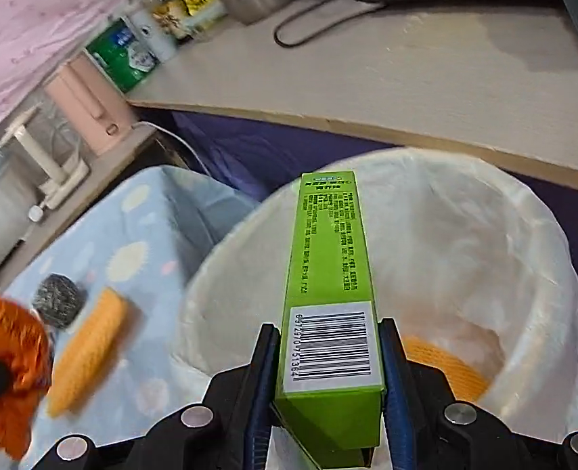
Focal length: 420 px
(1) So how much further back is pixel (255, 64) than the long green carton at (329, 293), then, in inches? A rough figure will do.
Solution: 18 in
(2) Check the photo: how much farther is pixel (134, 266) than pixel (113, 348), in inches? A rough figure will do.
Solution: 3 in
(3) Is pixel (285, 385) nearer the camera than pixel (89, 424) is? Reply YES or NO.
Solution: YES
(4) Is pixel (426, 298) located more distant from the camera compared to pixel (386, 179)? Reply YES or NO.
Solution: YES
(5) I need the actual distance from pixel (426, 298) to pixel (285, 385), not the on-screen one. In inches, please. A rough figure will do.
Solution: 13 in
